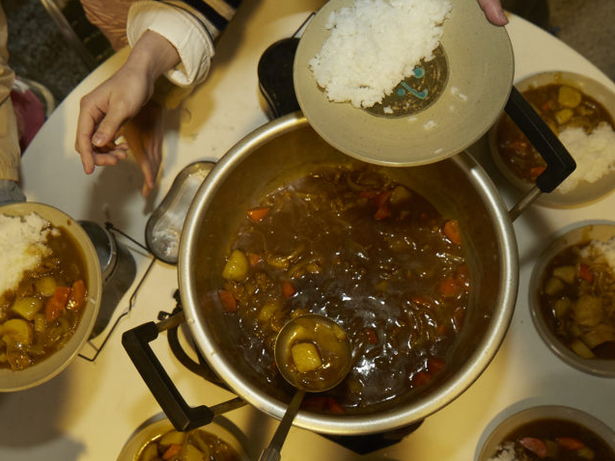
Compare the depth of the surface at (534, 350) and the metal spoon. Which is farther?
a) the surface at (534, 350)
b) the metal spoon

a)

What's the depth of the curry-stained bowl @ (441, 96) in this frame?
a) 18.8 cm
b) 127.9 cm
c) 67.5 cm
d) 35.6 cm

c)

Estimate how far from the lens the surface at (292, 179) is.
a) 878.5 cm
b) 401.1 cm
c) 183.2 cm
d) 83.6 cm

d)

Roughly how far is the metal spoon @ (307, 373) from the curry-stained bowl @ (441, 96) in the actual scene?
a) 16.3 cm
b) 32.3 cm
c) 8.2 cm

b)

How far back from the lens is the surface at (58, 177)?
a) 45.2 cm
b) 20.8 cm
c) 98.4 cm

c)

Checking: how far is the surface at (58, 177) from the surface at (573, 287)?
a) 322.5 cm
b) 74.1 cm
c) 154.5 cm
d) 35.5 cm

b)

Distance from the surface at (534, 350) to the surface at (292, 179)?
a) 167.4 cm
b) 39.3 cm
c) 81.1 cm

b)

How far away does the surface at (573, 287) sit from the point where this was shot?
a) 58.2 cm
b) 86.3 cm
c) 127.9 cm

b)

